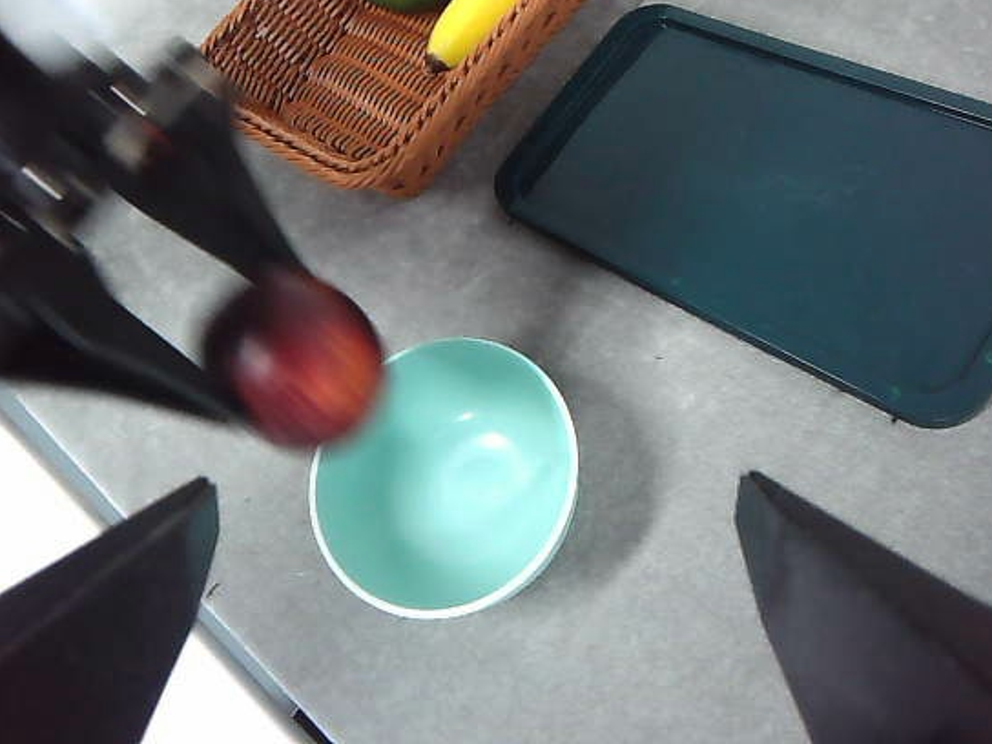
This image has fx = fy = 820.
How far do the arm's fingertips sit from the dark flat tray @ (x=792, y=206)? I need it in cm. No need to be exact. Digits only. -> 33
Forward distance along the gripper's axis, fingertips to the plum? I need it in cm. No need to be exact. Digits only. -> 10
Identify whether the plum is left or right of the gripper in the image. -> left
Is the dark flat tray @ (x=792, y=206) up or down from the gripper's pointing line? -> down
